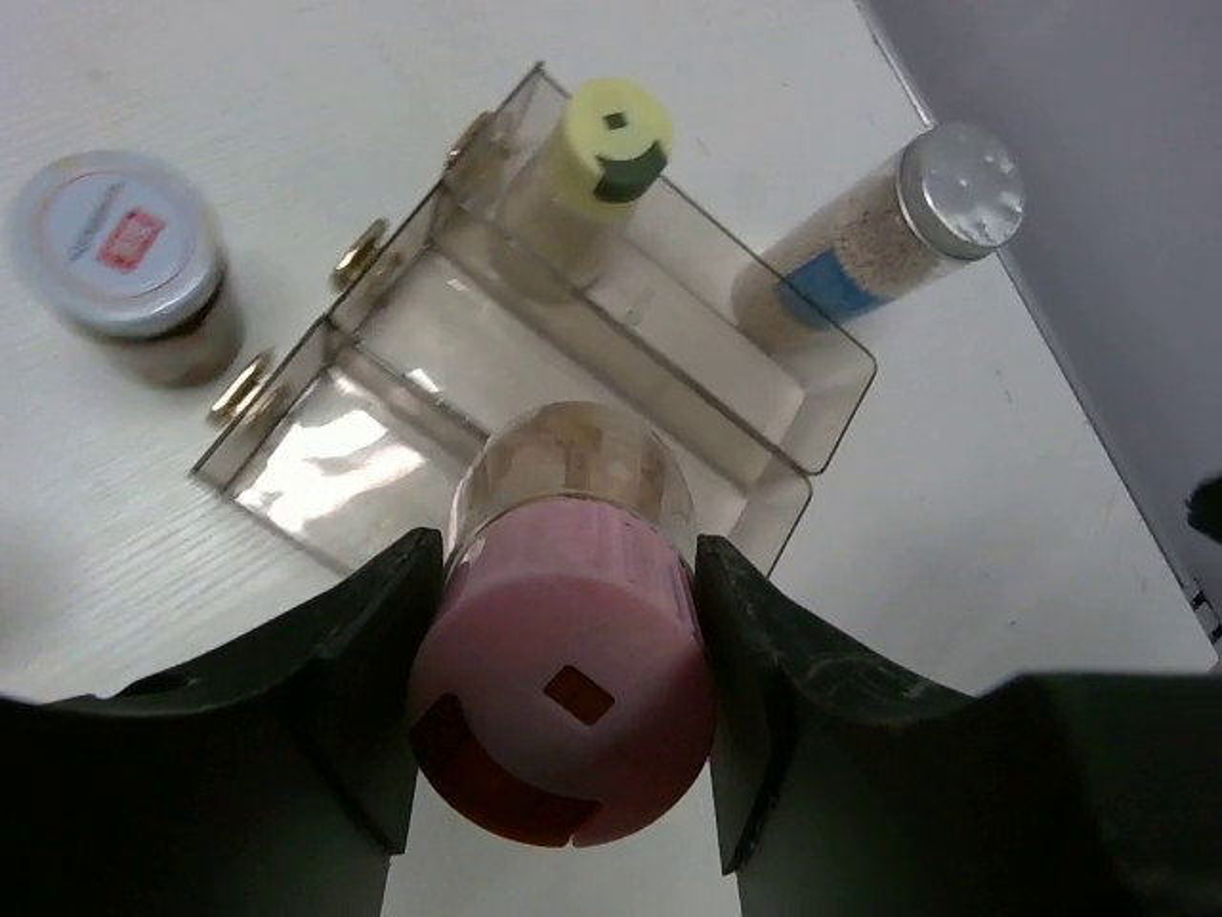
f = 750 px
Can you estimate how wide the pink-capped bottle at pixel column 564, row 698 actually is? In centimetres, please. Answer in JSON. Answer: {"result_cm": 3.6}
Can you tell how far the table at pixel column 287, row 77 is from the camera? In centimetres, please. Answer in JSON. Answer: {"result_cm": 37.0}
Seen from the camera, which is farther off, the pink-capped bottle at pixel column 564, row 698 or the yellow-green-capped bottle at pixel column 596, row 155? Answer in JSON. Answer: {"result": "yellow-green-capped bottle"}
